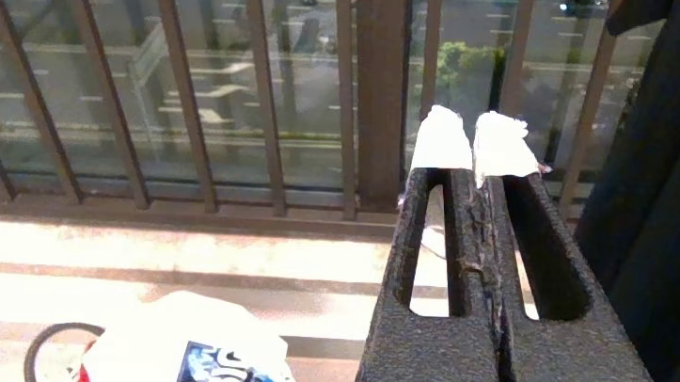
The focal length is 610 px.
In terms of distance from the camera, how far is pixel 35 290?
128.7 cm

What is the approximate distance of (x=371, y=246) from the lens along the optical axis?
115.8cm

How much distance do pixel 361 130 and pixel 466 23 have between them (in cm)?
26.3

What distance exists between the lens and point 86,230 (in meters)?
1.227

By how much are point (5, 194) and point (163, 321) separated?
505mm

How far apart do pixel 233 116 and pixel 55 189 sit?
1.360ft

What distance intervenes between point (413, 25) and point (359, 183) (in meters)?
0.328

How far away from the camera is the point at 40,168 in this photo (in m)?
1.206

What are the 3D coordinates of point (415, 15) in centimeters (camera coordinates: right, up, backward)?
(11.0, 25.9, -87.7)

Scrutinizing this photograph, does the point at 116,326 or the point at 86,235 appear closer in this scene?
the point at 116,326

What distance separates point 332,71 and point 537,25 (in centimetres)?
32.6

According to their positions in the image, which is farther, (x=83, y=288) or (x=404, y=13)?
(x=83, y=288)

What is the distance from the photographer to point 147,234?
1211mm

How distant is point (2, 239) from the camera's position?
1228 mm

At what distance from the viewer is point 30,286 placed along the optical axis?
1277 mm

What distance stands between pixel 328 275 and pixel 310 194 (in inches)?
6.01

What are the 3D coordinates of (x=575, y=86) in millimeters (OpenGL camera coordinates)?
(366, 164, -907)

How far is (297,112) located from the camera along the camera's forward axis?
1.038 meters

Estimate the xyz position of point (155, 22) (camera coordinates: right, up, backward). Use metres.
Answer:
(-0.273, 0.254, -0.936)

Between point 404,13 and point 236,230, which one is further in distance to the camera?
point 236,230

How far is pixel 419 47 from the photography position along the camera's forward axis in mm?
915
